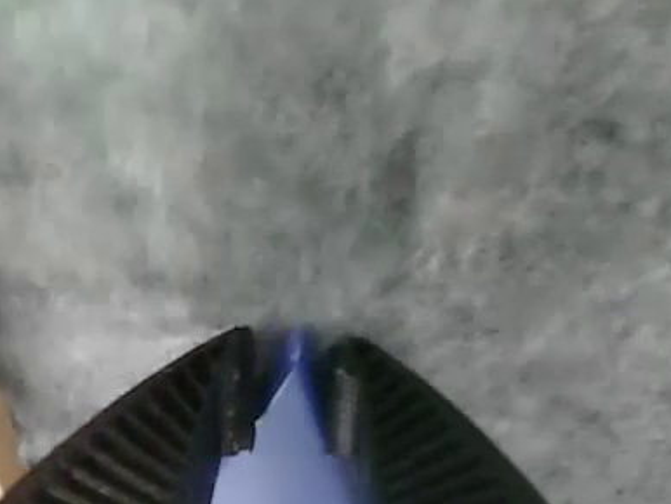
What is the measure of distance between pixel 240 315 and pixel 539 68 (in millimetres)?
55

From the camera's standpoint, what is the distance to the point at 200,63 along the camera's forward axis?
0.339 feet

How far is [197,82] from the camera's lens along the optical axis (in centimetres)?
10.5

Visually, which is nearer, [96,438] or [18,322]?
[96,438]

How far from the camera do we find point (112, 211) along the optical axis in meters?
0.113

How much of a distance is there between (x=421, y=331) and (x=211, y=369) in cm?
3.2

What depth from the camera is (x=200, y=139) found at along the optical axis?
10.8cm

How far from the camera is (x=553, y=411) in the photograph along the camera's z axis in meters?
0.126

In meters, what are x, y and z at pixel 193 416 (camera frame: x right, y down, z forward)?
(-0.018, 0.021, 0.102)

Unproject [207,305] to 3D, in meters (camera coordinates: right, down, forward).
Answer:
(-0.019, 0.008, 0.119)

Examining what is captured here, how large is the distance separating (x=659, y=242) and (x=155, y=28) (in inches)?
2.96

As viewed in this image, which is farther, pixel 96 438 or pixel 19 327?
pixel 19 327

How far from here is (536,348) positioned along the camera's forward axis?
121mm

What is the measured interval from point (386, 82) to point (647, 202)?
4.0 cm

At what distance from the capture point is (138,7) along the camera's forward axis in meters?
0.101

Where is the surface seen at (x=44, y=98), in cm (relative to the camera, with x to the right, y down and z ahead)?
(-4.0, -2.1, 10.6)

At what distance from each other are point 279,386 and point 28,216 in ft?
0.146

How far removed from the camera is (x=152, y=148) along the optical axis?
0.109m

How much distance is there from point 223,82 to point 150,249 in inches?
1.09

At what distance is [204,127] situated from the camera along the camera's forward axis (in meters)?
0.107
